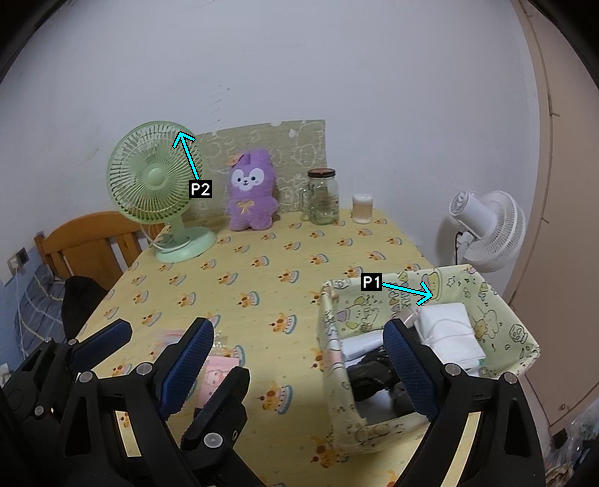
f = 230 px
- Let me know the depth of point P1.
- Estimated at 237 millimeters.
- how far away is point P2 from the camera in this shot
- Depth: 360 millimeters.
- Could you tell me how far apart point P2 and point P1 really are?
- It's about 495 millimeters.
